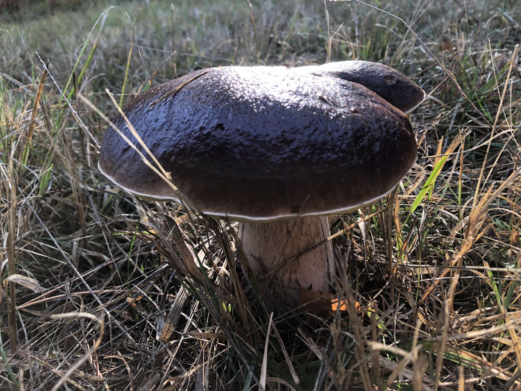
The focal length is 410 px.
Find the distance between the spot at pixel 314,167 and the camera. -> 21.2 cm
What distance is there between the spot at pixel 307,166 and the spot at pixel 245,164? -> 3.2 cm
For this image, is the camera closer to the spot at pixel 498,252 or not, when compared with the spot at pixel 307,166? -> no
